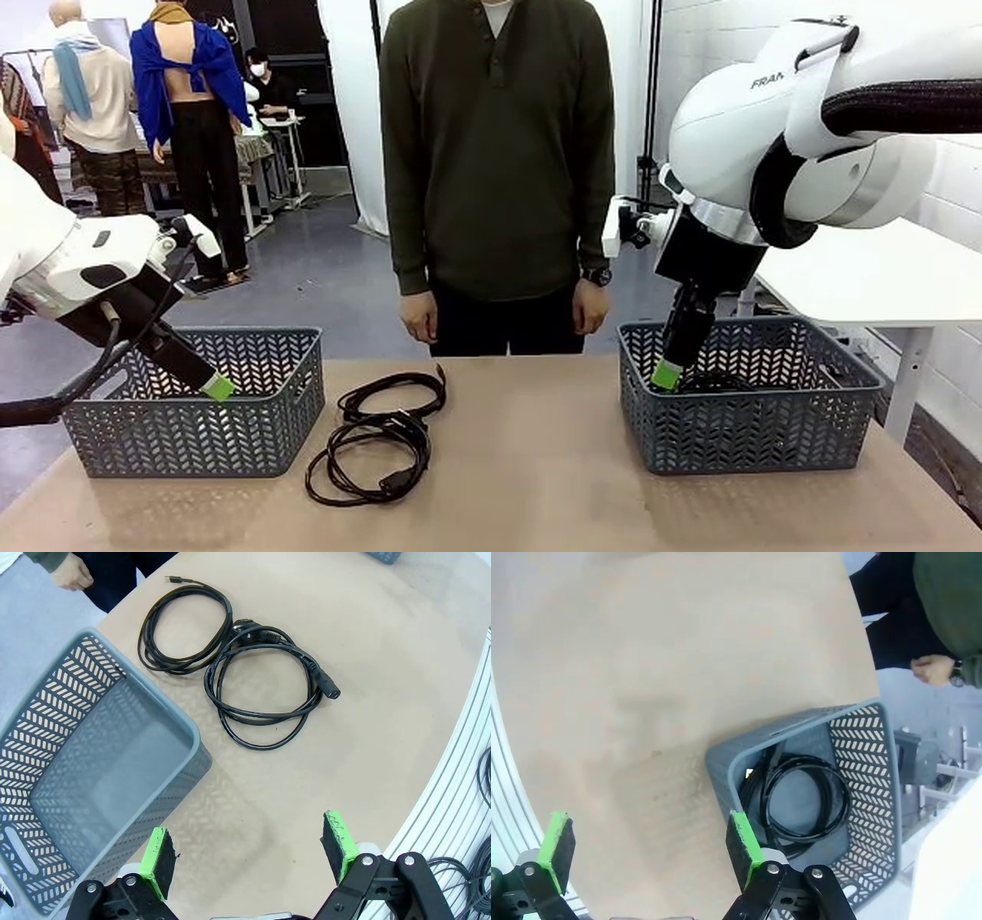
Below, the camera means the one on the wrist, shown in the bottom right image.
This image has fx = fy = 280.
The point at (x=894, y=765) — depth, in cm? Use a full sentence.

The point at (x=894, y=765) sits 33.4 centimeters from the camera.

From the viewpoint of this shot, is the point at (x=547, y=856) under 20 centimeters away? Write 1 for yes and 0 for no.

1

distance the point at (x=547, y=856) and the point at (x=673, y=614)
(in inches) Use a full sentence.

A string stretched from the point at (x=547, y=856) to the point at (x=673, y=614) would measure 13.0 inches.

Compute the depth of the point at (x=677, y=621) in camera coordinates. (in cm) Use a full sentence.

Along the camera's viewing axis, the point at (x=677, y=621) is 33.9 centimeters out.

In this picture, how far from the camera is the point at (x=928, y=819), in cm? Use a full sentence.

Relative to the camera, the point at (x=928, y=819) sits at a depth of 171.7 centimeters.

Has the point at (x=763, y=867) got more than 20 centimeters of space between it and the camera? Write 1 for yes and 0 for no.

0

